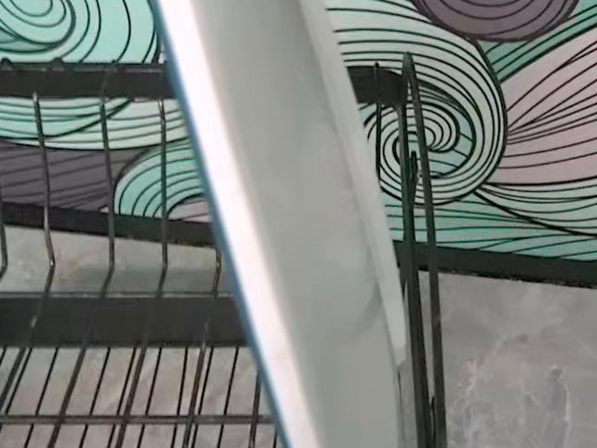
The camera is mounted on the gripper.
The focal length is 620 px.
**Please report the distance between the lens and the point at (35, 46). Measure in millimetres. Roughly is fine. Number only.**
473

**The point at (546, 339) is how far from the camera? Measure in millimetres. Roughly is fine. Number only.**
462

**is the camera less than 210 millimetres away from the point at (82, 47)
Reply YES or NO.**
NO.

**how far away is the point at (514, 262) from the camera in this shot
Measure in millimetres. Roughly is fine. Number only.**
521

